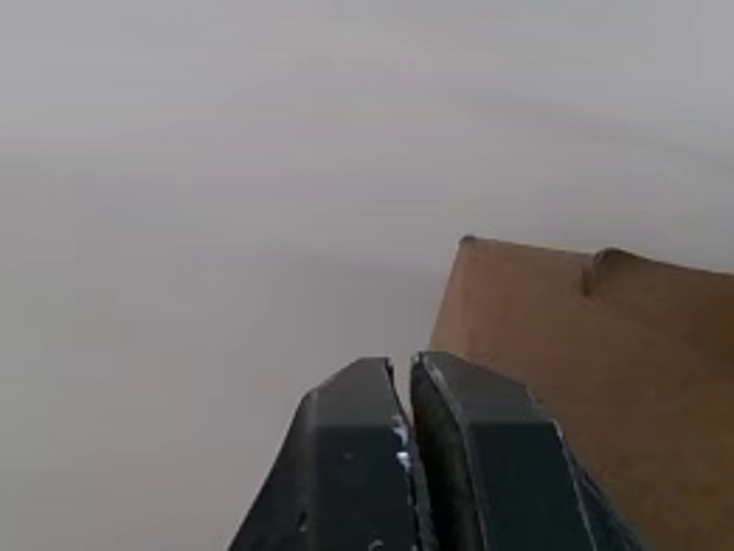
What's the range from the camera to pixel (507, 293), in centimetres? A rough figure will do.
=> 13
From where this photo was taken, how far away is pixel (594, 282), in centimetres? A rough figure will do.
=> 13
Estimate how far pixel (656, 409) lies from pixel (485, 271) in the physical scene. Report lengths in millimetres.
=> 29
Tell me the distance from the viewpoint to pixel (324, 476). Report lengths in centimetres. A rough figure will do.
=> 7
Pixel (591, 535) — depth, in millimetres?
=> 68
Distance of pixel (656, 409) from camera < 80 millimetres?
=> no
